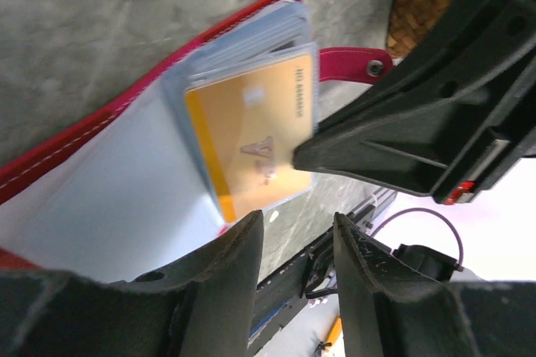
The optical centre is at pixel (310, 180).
1. Along the camera's axes (x right, y down, z forward), how many inches is the tan-orange credit card from the gripper's fingertips in x, in y, and in z? Make each value positive if it lies on that axis's positive side of the fingertips.
[-0.8, -1.8, -0.7]
